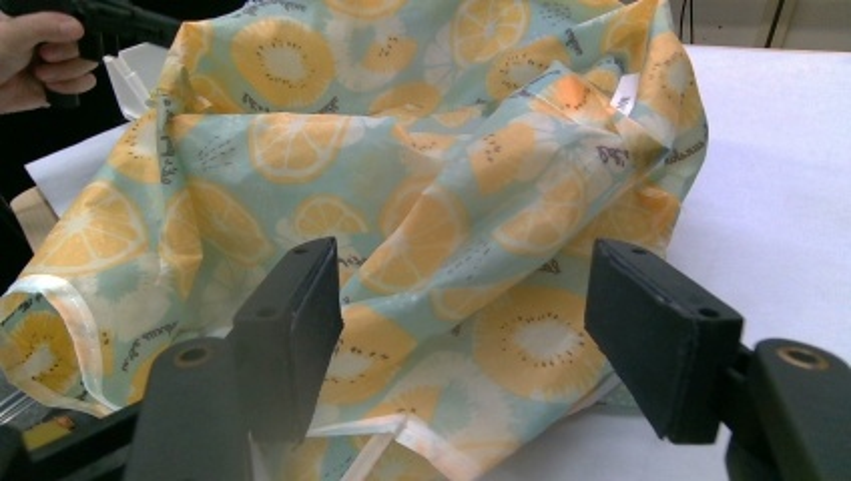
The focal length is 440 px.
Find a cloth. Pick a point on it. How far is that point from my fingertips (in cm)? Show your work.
Where the fingertips would meet: at (459, 265), depth ≈ 11.2 cm
Cloth: at (468, 135), depth ≈ 15.6 cm
Ahead = object depth - fingertip depth = 15.6 - 11.2 = 4.4 cm
Right of the fingertips ≈ 0.7 cm
Down from the fingertips ≈ -4.4 cm
Straight-line distance = √(ahead² + right² + down²) = √(4.4² + 0.7² + (-4.4)²) = 6.3 cm
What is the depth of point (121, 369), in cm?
16.4
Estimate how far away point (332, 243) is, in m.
0.098
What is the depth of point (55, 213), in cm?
41.2
